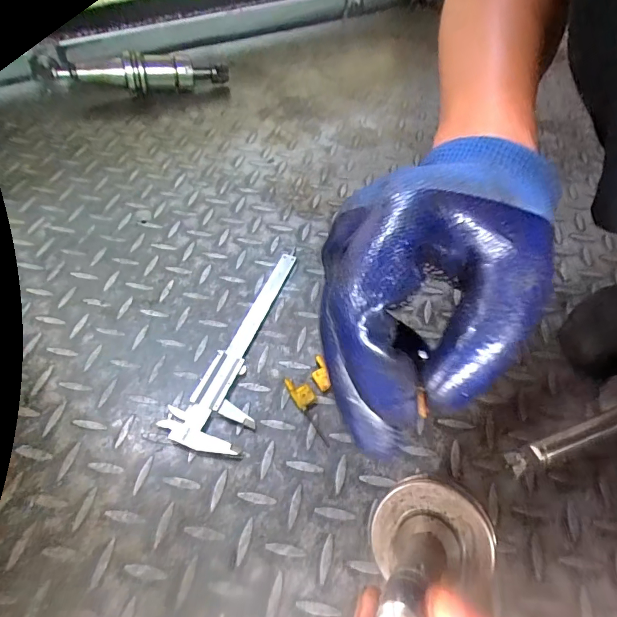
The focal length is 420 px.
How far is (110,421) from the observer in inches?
13.68

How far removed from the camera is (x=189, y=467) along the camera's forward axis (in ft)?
1.088

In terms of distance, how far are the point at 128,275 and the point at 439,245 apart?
1.214ft

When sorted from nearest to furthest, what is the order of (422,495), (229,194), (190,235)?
(422,495)
(190,235)
(229,194)

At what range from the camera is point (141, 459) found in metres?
0.331

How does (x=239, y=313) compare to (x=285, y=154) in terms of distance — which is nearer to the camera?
(x=239, y=313)

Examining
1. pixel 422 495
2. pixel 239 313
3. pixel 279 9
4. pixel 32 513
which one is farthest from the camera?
pixel 279 9

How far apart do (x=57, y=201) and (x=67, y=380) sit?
248 mm

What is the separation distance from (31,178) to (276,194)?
11.98 inches

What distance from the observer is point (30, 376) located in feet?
1.203

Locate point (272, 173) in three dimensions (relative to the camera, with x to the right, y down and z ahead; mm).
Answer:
(-47, -180, 563)

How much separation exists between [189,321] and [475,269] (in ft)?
1.026

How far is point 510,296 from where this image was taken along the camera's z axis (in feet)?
0.522

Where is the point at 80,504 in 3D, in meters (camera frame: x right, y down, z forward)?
(-0.167, 0.144, 0.311)

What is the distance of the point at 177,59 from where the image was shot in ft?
2.100

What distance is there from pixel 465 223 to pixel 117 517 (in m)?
0.307

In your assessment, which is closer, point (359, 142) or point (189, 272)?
point (189, 272)

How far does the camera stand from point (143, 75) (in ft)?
2.056

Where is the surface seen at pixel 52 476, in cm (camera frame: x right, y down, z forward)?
(-19.3, 12.6, 31.9)

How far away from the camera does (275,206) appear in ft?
1.708

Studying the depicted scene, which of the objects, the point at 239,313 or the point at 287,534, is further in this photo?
the point at 239,313

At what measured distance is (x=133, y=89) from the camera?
63.8 cm

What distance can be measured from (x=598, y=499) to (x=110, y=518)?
37.4 cm
